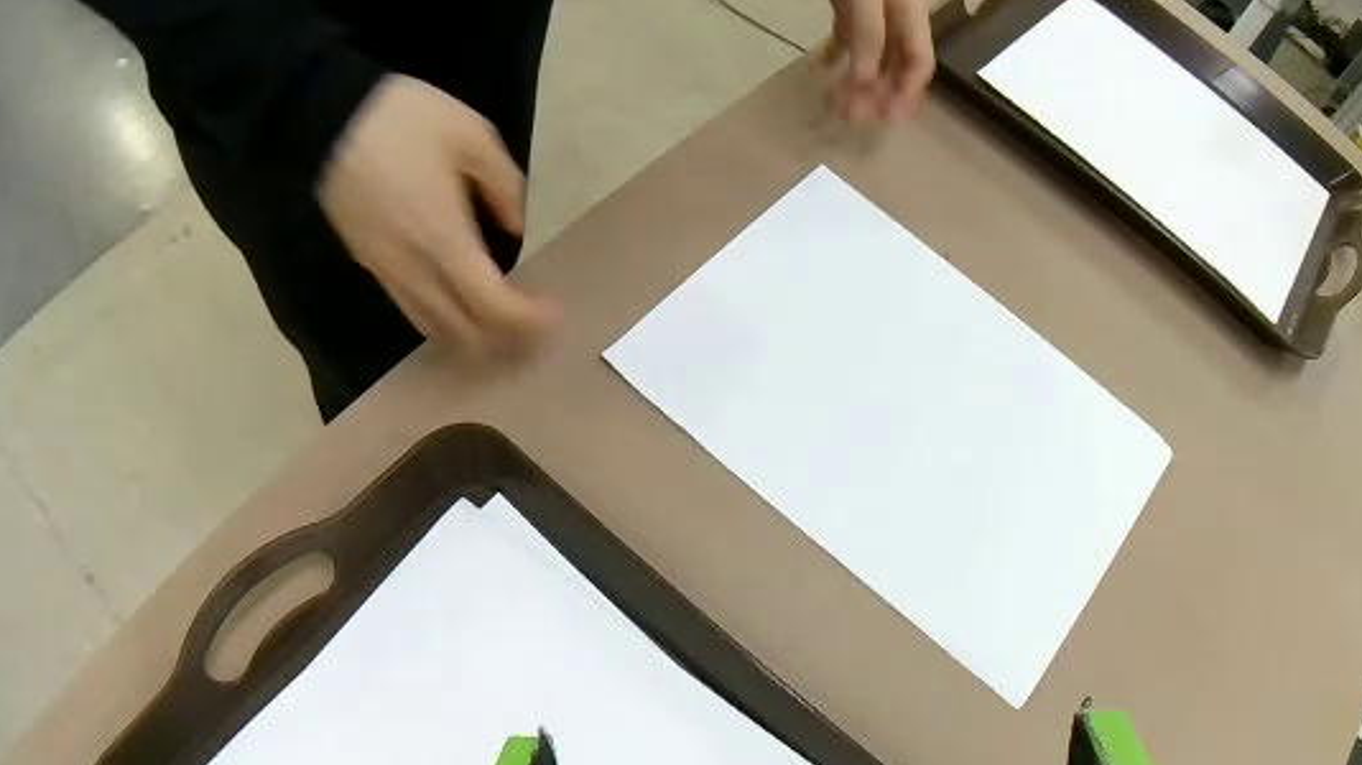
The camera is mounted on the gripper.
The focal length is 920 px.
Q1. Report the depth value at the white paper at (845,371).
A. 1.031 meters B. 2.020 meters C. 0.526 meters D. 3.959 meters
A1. C.

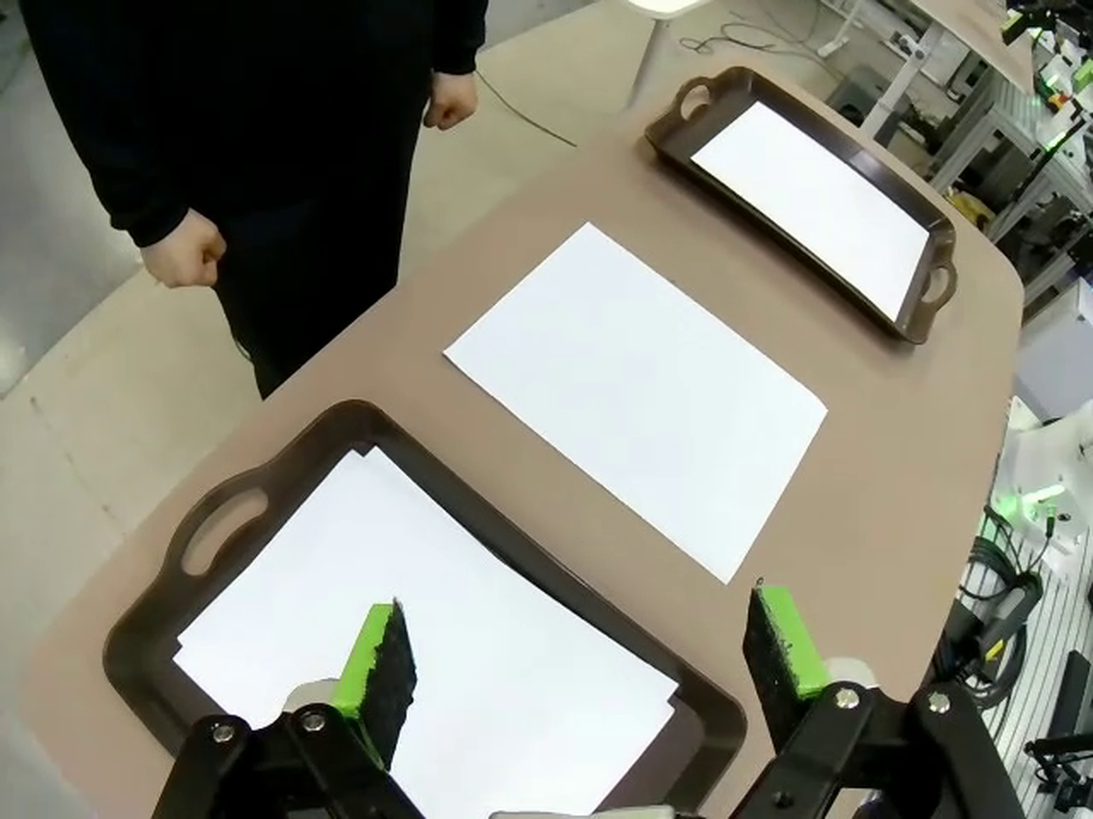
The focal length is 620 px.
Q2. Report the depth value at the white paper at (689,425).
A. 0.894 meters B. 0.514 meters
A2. B.

